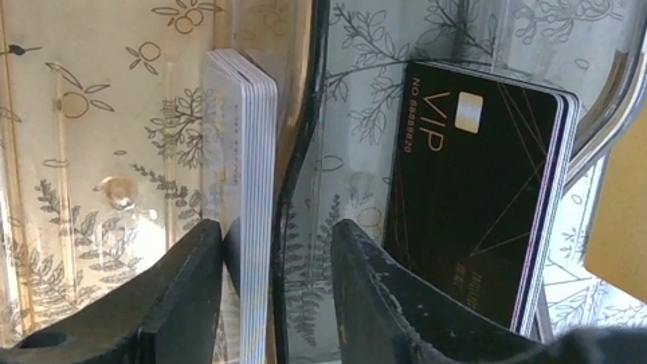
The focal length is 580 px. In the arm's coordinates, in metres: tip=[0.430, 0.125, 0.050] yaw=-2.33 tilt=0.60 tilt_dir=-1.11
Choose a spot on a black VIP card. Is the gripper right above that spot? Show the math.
Black VIP card: at (485, 132)
Where the gripper would land: (276, 231)
Error right in the image ~ 0.059 m
Error up in the image ~ 0.022 m
Image right, in the arm's axes = (cos(yaw), sin(yaw)) = (cos(-2.33), sin(-2.33)) = (-0.688, -0.725)
Image up, in the arm's axes = (-sin(yaw), cos(yaw)) = (0.725, -0.688)
Move = error right * image right + error up * image up = 0.059 * (-0.688, -0.725) + 0.022 * (0.725, -0.688) = (-0.025, -0.058) m
Goal = tip + move = (0.430, 0.125) + (-0.025, -0.058) = (0.405, 0.067) m
Length of the move = sqrt((-0.025)**2 + (-0.058)**2) = 0.063 m
Lined up (within 0.02 m)? 0.063 >= 0.02, so no
